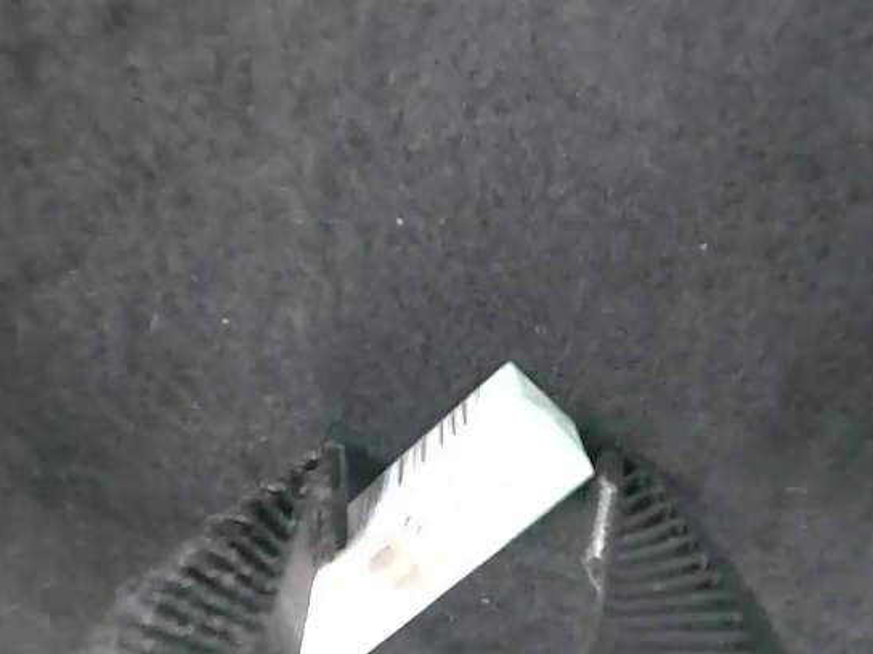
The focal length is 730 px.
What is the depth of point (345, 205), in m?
0.110
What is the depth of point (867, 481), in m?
0.119
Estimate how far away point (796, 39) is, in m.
0.097
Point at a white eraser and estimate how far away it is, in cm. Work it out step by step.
Position in the image: (443, 512)
Edge pixels: (377, 479), (463, 578)
Apparent span = √((463 - 377)² + (578 - 479)²) = 131 px
Actual span ≈ 2.2 cm
Depth = focal length × actual span / apparent span = 730 × 2.2 / 131 = 12.3 cm
